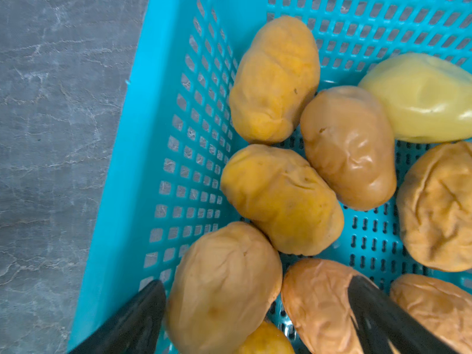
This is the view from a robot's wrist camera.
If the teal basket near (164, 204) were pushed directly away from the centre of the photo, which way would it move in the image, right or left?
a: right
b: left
b

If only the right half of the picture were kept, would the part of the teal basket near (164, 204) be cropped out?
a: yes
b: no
a

